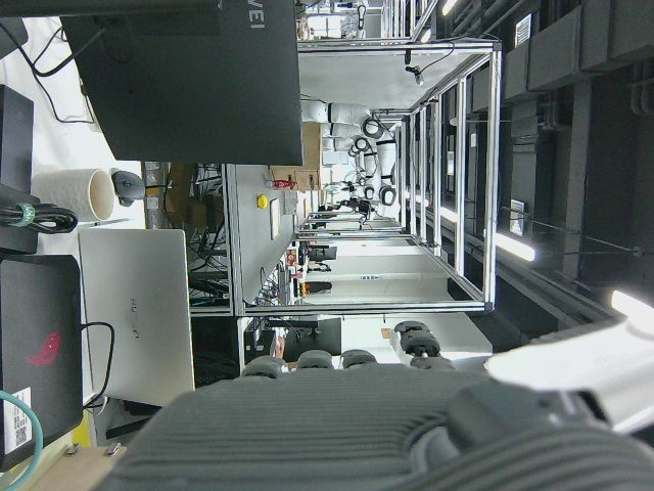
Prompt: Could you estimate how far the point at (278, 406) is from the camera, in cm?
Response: 9.1 centimetres

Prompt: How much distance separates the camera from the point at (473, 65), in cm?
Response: 210.0 centimetres

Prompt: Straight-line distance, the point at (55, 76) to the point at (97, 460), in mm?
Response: 610 millimetres

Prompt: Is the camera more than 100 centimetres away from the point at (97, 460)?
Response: no

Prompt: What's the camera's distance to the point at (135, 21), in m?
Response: 0.592 metres

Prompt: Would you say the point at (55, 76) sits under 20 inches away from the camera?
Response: no

